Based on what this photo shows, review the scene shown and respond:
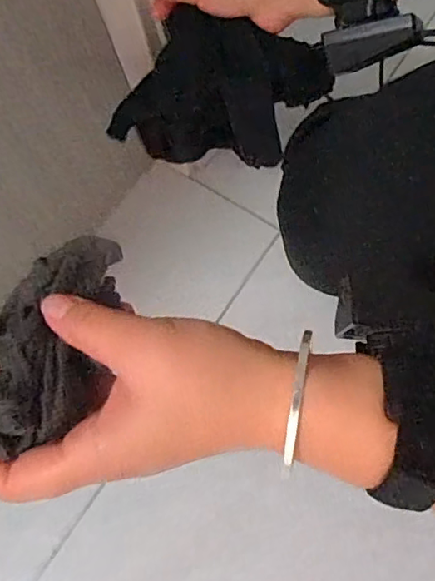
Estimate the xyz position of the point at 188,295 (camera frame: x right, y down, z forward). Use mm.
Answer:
(-29, 4, 685)

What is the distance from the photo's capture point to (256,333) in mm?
673

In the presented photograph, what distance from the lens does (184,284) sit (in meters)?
0.69

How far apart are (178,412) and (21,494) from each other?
6.9 cm

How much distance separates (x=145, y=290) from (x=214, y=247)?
9.7 centimetres

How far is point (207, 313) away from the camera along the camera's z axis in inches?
26.73

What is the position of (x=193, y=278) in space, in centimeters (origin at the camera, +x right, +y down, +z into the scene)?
(-2.4, -1.7, 69.1)

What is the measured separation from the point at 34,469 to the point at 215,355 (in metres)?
0.08

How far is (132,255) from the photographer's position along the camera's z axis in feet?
2.29

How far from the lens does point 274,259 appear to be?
68.4 centimetres

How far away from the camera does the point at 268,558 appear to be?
580 mm

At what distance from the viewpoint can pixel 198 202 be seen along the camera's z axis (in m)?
0.71

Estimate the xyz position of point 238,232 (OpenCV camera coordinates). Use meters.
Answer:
(0.031, -0.074, 0.697)

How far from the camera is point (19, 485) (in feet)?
0.77

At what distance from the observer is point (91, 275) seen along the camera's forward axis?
275mm
